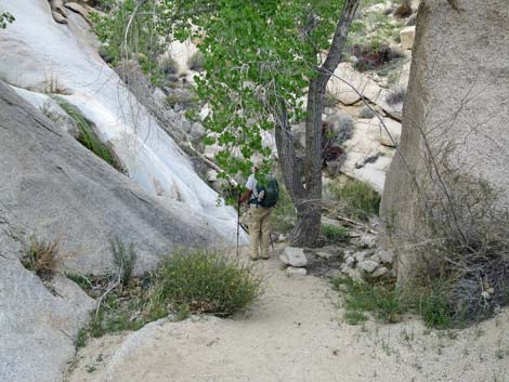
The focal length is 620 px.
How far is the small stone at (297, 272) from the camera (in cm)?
960.9
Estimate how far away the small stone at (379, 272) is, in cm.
876.6
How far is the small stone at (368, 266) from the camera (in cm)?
898.4
